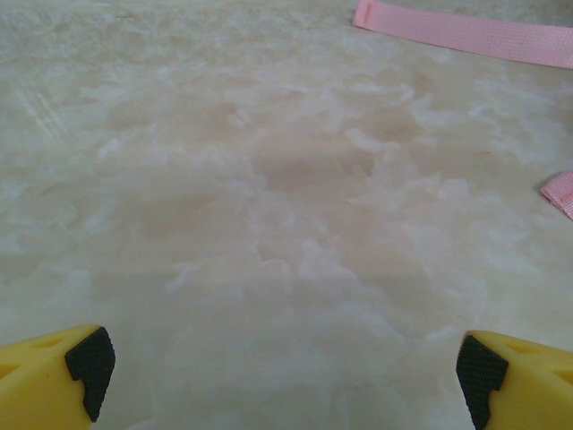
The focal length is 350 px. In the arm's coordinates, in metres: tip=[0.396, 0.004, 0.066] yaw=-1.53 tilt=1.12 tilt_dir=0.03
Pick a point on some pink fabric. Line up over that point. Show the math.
Pink fabric: pixel (558, 190)
Spot straight below the gripper: (279, 392)
Gap right in the image ≈ 0.154 m
Gap up in the image ≈ 0.101 m
Image right, in the arm's axes = (cos(yaw), sin(yaw)) = (cos(-1.53), sin(-1.53)) = (0.041, -0.999)
Image up, in the arm's axes = (-sin(yaw), cos(yaw)) = (0.999, 0.041)
Move = gap right × image right + gap up × image up = 0.154 × (0.041, -0.999) + 0.101 × (0.999, 0.041) = (0.107, -0.150) m
New position = tip + move = (0.396, 0.004) + (0.107, -0.150) = (0.503, -0.146) m
Distance to move = √(0.107² + (-0.150)²) = 0.184 m
Lined up before the move (within 0.02 m)? 0.184 ≥ 0.02, so no
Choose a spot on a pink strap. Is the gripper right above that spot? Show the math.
Pink strap: pixel (546, 45)
Spot straight below the gripper: (279, 392)
Gap right in the image ≈ 0.197 m
Gap up in the image ≈ 0.231 m
Image right, in the arm's axes = (cos(yaw), sin(yaw)) = (cos(-1.53), sin(-1.53)) = (0.041, -0.999)
Image up, in the arm's axes = (-sin(yaw), cos(yaw)) = (0.999, 0.041)
Move = gap right × image right + gap up × image up = 0.197 × (0.041, -0.999) + 0.231 × (0.999, 0.041) = (0.239, -0.187) m
New position = tip + move = (0.396, 0.004) + (0.239, -0.187) = (0.635, -0.183) m
Distance to move = √(0.239² + (-0.187)²) = 0.303 m
Lined up (within 0.02 m)? 0.303 ≥ 0.02, so no
